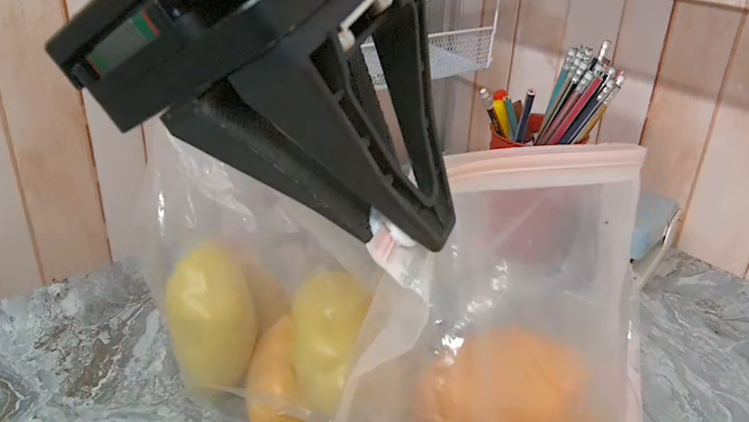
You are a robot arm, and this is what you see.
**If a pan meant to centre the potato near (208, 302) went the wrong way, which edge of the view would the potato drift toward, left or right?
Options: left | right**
left

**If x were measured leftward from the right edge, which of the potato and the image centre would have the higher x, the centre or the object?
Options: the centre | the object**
the object

